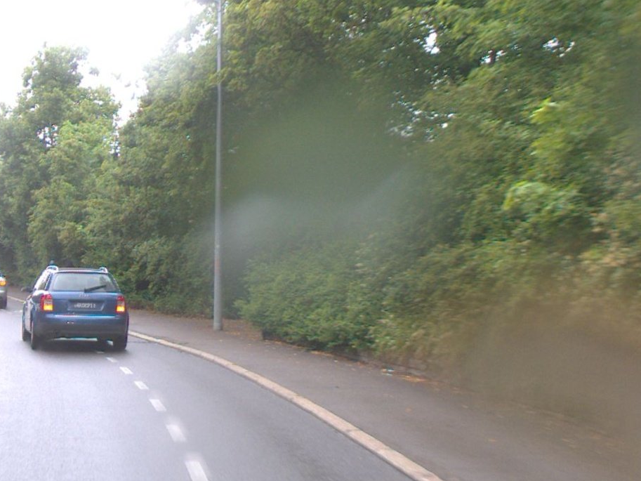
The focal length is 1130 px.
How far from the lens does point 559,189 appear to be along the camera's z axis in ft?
42.5

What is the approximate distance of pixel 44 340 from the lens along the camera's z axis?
19129 mm

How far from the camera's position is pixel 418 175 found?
14.6 m

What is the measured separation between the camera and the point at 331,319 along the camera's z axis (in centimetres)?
1820

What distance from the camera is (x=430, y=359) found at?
49.3 feet

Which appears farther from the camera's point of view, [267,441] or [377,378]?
[377,378]

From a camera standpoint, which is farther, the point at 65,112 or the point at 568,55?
the point at 65,112

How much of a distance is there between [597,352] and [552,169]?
120 inches

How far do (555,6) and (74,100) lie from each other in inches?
1494

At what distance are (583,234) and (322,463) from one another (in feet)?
16.3

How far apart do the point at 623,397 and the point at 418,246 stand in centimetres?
518

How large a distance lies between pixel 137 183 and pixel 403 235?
23.3 metres

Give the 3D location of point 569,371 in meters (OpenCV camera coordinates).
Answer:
(2.38, 1.21, 11.19)

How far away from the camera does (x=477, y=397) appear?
501 inches

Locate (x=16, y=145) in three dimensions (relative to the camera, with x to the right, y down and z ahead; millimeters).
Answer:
(-13941, -4199, 51036)

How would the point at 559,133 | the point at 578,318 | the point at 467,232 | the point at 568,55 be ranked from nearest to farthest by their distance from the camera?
the point at 578,318 < the point at 559,133 < the point at 467,232 < the point at 568,55

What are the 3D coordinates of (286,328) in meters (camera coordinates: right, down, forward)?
(-0.64, 1.56, 21.04)

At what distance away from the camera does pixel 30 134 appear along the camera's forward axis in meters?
50.9

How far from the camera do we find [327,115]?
2677 centimetres

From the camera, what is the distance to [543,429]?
10.4m

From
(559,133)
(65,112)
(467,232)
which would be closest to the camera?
(559,133)

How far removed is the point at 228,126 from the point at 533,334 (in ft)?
51.1

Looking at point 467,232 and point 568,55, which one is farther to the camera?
point 568,55
